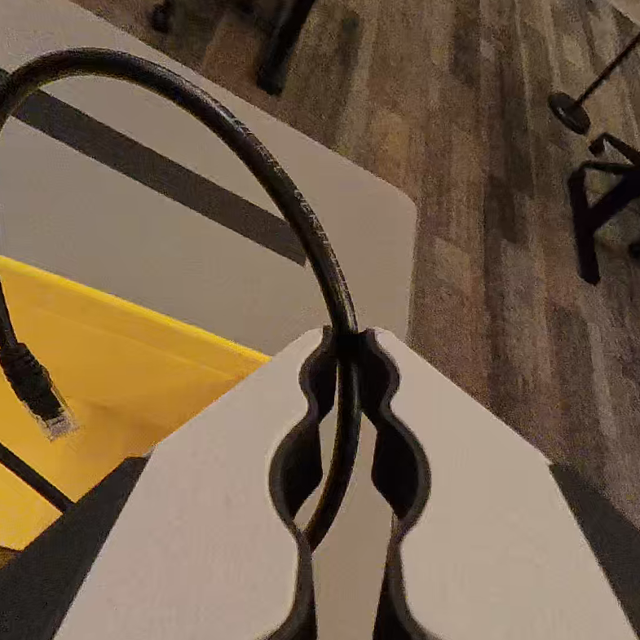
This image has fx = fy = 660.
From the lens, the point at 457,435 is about 0.10 m away.
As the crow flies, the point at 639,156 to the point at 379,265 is 2.51 m.
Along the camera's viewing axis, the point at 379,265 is 0.69 m out.
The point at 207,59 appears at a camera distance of 1.99 m.
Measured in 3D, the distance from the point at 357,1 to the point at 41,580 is 2.88 m.
